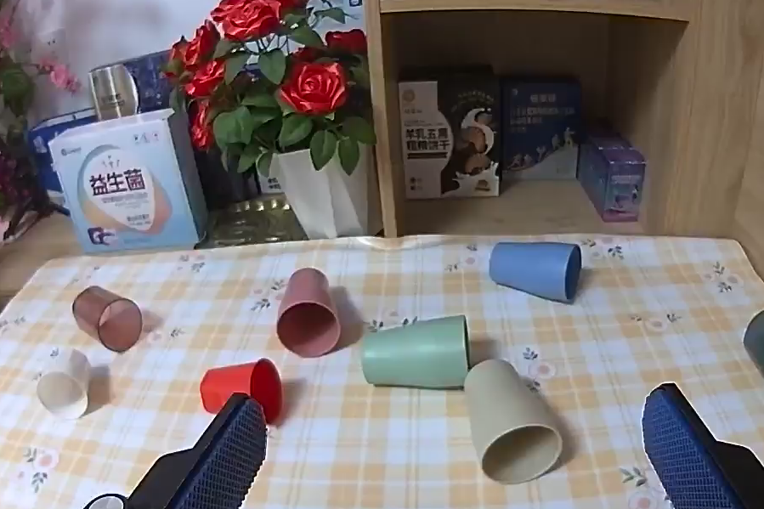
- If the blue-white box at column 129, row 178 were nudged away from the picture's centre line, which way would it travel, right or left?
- Left.
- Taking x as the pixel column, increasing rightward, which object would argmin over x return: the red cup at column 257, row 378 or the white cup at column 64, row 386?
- The white cup.
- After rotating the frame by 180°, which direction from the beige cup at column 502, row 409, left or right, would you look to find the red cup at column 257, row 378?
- Right.
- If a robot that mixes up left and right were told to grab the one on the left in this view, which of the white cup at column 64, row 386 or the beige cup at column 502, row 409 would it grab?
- The beige cup.
